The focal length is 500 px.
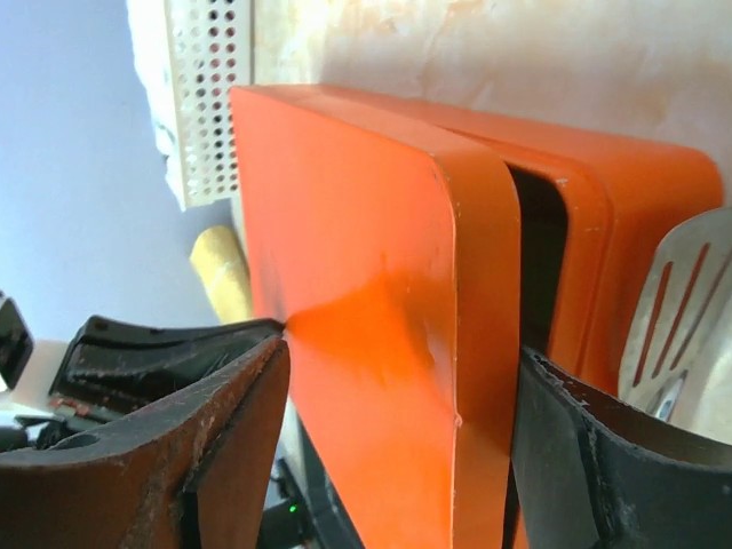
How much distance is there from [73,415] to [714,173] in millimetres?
338

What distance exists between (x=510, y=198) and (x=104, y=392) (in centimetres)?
29.1

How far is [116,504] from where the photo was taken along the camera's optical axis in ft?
0.20

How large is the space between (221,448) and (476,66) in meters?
0.19

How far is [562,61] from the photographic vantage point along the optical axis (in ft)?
0.57

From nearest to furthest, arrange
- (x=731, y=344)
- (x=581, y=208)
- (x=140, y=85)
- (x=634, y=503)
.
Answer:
(x=634, y=503) < (x=581, y=208) < (x=731, y=344) < (x=140, y=85)

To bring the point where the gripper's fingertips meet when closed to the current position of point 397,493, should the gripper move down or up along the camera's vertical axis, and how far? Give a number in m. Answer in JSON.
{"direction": "down", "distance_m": 0.057}

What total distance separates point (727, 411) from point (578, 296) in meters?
0.07

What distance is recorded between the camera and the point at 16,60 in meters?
0.63

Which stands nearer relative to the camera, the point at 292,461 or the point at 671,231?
the point at 671,231

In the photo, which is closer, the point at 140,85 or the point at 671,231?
the point at 671,231

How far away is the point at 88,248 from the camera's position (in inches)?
29.60

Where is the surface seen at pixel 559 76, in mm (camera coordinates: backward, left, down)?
(-175, -71, -73)

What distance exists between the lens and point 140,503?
2.63 inches

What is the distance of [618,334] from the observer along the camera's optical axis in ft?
0.42

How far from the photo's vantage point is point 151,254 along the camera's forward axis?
0.79 meters

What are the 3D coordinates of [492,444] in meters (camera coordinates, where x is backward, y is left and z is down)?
(-0.128, -0.034, 0.045)

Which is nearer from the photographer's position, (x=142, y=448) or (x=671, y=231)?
(x=142, y=448)

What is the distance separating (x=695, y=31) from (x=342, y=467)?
22.6 centimetres

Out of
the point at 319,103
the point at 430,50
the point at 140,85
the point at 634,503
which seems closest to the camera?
the point at 634,503

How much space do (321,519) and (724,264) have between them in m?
0.62

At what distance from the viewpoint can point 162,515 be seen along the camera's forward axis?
7.3 cm

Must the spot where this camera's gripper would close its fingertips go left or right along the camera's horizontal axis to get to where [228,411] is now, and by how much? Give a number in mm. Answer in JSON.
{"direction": "left", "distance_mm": 36}

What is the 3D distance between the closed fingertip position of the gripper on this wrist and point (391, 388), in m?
0.02

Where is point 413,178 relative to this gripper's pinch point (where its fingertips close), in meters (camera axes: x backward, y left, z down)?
(0.027, -0.003, -0.045)

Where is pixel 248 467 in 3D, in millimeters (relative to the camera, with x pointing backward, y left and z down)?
(-111, 26, 42)

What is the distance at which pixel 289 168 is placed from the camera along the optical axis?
23.0 cm
